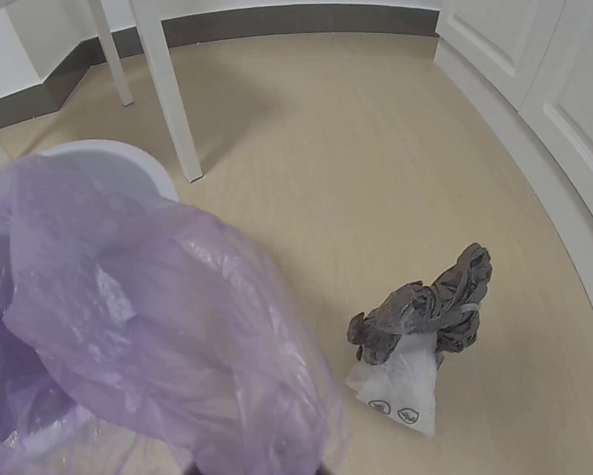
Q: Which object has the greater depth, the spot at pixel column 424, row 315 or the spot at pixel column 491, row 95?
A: the spot at pixel column 491, row 95
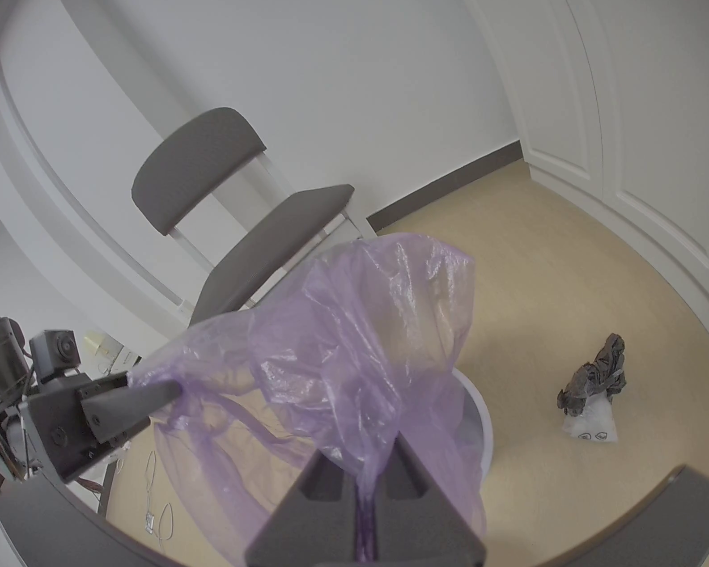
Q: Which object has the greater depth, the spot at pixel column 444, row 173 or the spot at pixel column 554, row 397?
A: the spot at pixel column 444, row 173
